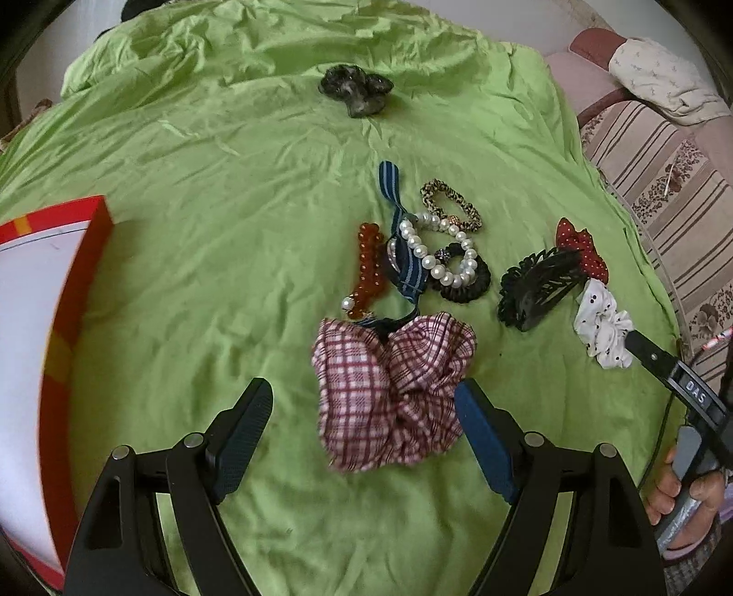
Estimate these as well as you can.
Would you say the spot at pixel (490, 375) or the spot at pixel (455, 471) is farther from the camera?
The more distant is the spot at pixel (490, 375).
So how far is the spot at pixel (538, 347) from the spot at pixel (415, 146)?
10 inches
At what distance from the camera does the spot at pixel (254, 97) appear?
It's roughly 11 inches from the lens.
